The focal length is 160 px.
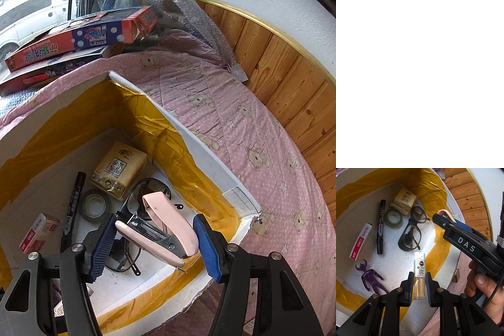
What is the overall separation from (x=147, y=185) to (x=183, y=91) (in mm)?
237

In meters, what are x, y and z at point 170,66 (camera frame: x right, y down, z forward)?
(0.012, -0.262, 0.354)

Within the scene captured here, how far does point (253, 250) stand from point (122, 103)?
0.30 m

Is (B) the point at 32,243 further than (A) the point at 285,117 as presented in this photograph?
No

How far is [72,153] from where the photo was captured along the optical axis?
0.22 metres

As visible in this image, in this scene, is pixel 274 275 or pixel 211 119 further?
pixel 211 119

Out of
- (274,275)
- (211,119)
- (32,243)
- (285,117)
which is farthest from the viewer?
(285,117)

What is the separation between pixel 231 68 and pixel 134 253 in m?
0.54

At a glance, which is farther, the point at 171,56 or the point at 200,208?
the point at 171,56

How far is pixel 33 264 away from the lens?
0.05 metres

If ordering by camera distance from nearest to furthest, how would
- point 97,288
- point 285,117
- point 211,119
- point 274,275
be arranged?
1. point 274,275
2. point 97,288
3. point 211,119
4. point 285,117

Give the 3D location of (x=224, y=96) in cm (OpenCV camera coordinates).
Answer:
(14.5, -18.1, 35.4)

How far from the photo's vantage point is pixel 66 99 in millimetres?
146

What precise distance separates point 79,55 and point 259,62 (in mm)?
474

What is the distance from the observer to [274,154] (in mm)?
307

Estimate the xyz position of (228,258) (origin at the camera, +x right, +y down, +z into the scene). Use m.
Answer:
(0.033, 0.048, 0.070)

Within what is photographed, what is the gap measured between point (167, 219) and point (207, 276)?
5.2 centimetres

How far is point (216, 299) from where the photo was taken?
0.17 m

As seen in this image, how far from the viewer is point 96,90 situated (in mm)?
166

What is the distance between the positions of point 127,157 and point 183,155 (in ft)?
0.29

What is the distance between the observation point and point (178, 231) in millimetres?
100

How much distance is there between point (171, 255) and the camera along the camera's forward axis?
0.298 feet

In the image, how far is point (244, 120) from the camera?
0.33 metres
